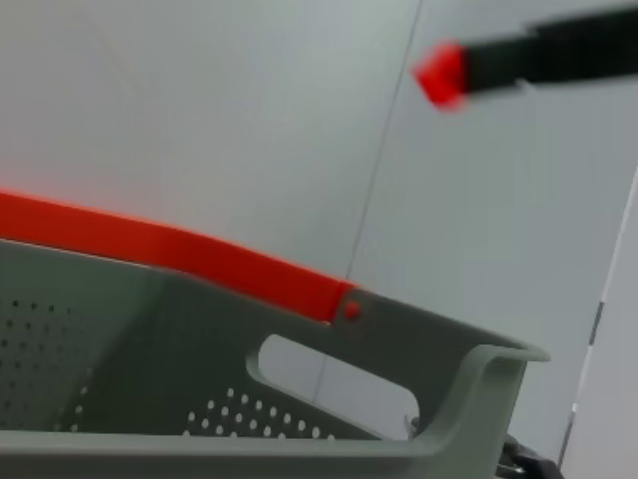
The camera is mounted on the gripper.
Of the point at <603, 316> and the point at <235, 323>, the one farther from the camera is the point at <603, 316>.
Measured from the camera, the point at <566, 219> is 90.7 cm away.
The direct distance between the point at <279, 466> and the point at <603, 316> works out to 73.6 cm.
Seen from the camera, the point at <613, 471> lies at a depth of 96.9 cm.
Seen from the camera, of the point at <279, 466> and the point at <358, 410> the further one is the point at <358, 410>.
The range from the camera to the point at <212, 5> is 56.8 cm.
